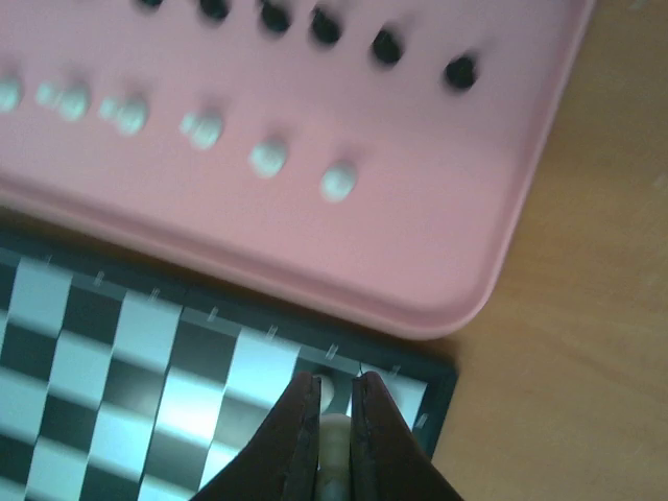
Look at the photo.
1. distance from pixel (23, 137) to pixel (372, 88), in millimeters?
Around 195 mm, point to point.
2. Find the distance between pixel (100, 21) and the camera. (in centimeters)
Somewhere near 21.6 cm.
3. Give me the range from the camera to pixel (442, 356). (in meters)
Pixel (442, 356) sits about 0.212 m away.
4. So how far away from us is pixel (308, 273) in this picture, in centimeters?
I'd say 21.4 cm.
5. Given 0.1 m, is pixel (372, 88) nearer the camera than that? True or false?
False.
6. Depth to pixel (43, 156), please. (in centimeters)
Close to 22.6 cm.
